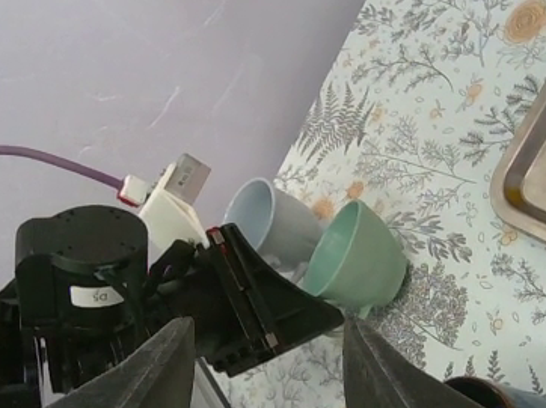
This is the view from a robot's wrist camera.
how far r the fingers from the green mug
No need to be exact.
That's about 31 cm.
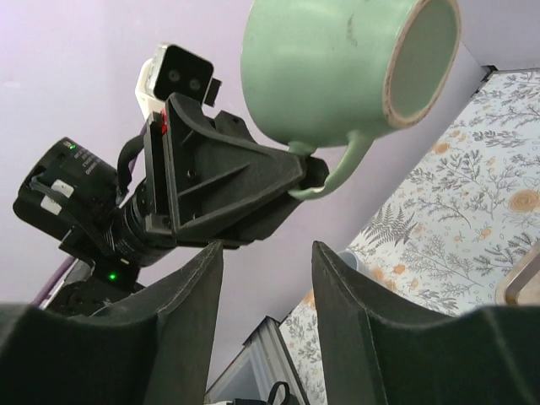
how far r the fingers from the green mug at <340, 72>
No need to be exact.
That's about 8 cm.
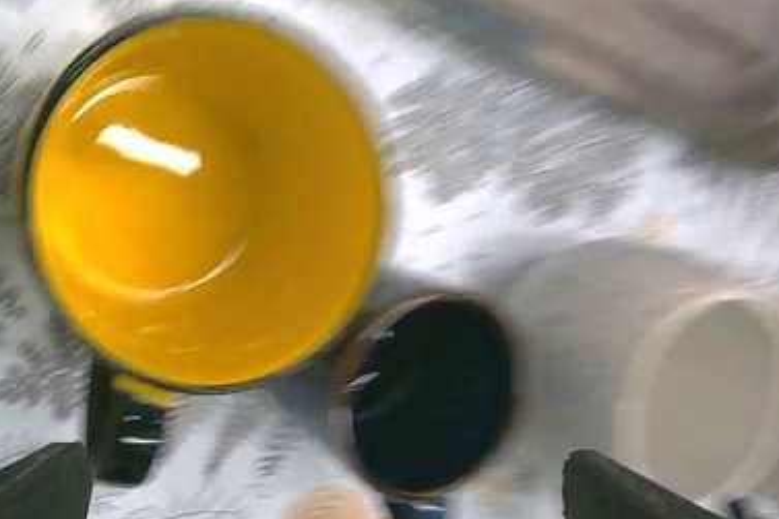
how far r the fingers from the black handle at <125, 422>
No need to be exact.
That's about 7 cm.
